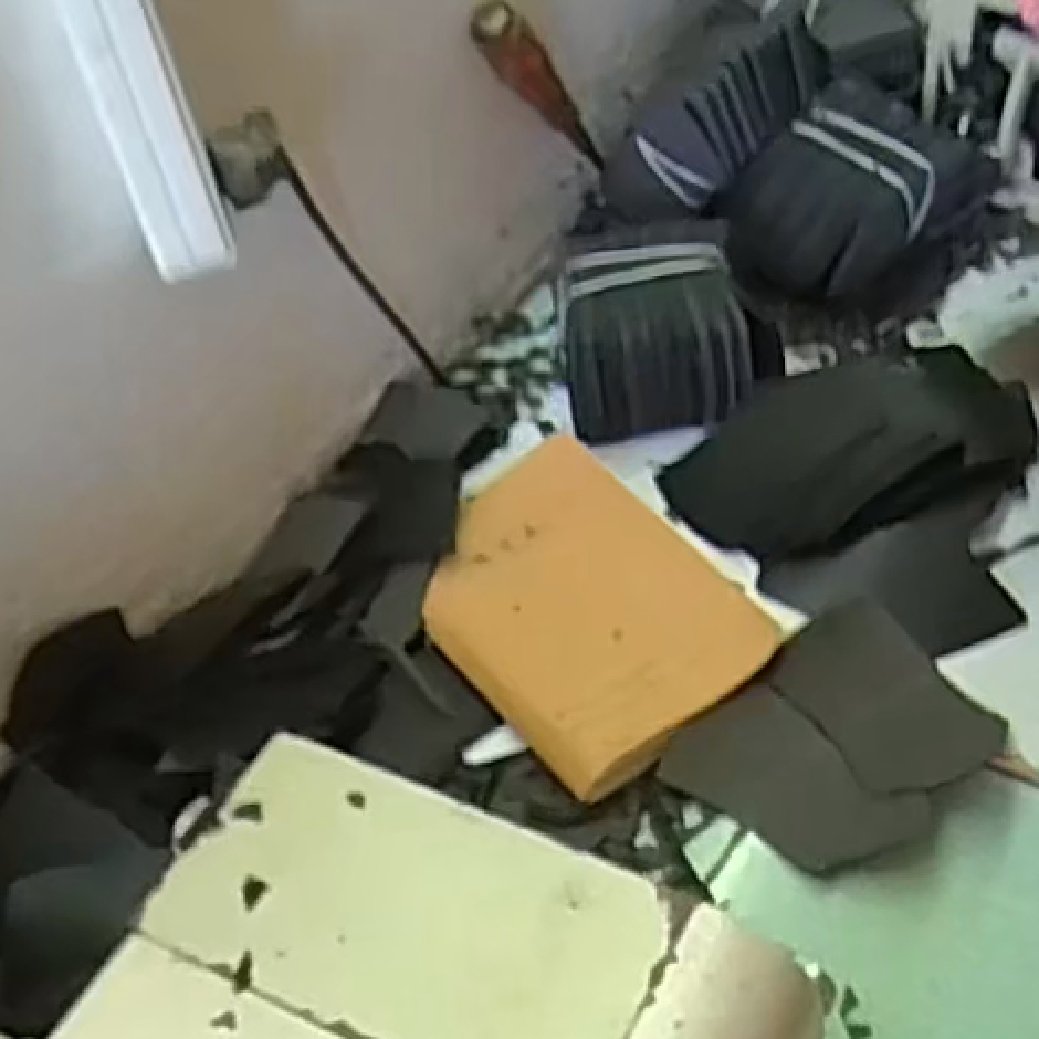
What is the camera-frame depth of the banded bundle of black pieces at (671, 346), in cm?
83.5
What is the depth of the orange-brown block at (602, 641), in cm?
71.8
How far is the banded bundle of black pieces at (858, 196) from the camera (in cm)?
89.6
